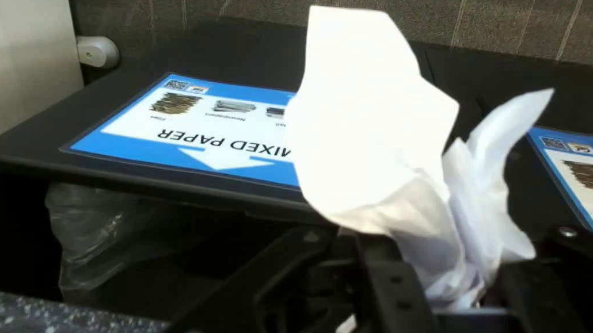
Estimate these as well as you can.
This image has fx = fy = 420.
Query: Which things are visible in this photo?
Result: Crumpled white paper, blue and white labels, a black bin top, clear plastic, black gripper
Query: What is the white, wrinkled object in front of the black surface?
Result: It appears to be a crumpled piece of white paper.
Query: Can you tell how far the spot at (215, 86) is from the camera, in centimetres? Return JSON.
Result: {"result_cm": 56}
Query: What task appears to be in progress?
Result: Disposing of paper in a recycling bin
